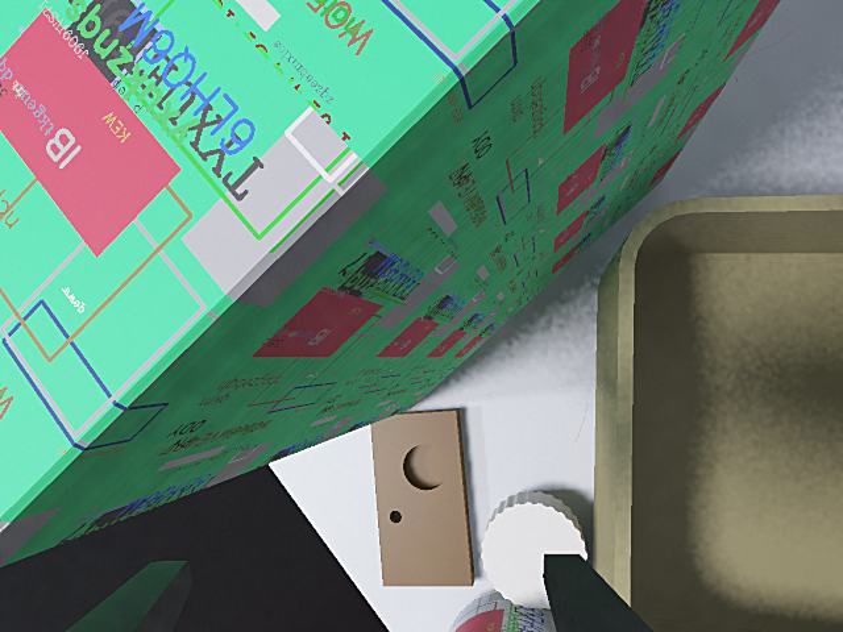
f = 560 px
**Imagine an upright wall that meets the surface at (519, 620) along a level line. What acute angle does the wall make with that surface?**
0°

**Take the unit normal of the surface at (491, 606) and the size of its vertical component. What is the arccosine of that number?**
90°

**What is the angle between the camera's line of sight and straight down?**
13°

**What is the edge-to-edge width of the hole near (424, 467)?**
2 cm

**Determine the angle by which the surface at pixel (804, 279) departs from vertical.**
90°

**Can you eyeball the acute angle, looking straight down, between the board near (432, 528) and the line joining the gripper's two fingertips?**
86°

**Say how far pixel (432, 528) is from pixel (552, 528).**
6 cm

